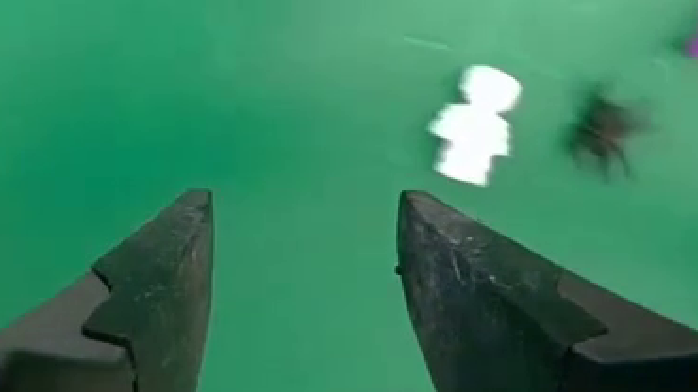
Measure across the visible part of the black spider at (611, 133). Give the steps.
True size: about 2.1 cm
Endpoints: (596, 163), (625, 108)
Apparent size = sqrt((625 - 596)^2 + (163 - 108)^2) = 62 px
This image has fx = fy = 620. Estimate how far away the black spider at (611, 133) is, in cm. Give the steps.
Depth = focal length * true size / apparent size = 620 * 2.1 / 62 = 21.0 cm
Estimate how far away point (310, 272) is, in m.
0.191
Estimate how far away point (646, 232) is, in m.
0.212
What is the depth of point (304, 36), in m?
0.182
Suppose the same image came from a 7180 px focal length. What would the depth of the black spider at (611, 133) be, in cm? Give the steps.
Depth = focal length * true size / apparent size = 7180 * 2.1 / 62 = 243.2 cm
